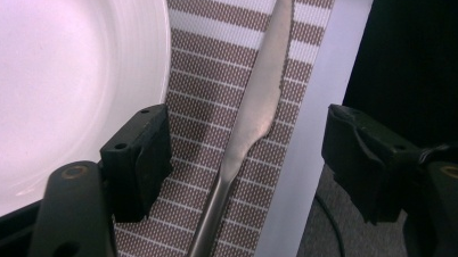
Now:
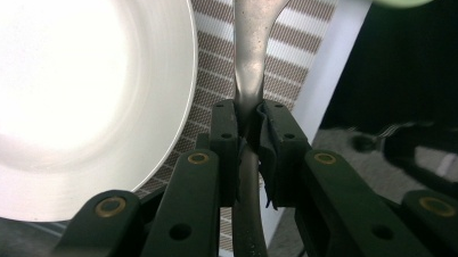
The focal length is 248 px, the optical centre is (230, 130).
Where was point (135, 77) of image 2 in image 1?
[105, 85]
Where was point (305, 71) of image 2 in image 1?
[309, 65]
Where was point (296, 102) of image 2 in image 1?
[301, 105]
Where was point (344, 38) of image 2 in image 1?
[351, 24]
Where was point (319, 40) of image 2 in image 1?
[321, 29]
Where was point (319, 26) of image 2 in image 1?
[319, 14]
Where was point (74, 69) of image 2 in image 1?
[39, 82]
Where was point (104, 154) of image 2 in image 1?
hidden
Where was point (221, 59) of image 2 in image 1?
[207, 60]
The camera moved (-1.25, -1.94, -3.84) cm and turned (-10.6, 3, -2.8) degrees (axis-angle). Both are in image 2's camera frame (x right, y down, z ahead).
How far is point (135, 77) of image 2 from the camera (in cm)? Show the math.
In image 1: (105, 85)
Lens distortion: small
Corrected for the turn = (105, 85) rotated by (10.6, -3, 2.8) degrees = (84, 26)
Shift in x = 84 − 135 = -51 px
Pixels from centre = 84 − 230 = -146 px
Depth = (focal length × move right − pixels from centre × move ahead) ÷ shift = (248 × (-1.25) − (-146) × (-3.84)) ÷ (-51) = (-310 − 560.64) ÷ (-51) = -870.64 ÷ (-51) = 17.1 cm
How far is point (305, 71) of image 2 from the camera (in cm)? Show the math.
In image 1: (309, 65)
Lens distortion: small
Corrected for the turn = (309, 65) rotated by (10.6, -3, 2.8) degrees = (304, 18)
Shift in y = 18 − 71 = -53 px
Pixels from centre = 18 − 130 = -112 px
Depth = (focal length × move down − pixels from centre × move ahead) ÷ shift = (248 × (-1.94) − (-112) × (-3.84)) ÷ (-53) = (-481.12 − 430.08) ÷ (-53) = -911.2 ÷ (-53) = 17.2 cm
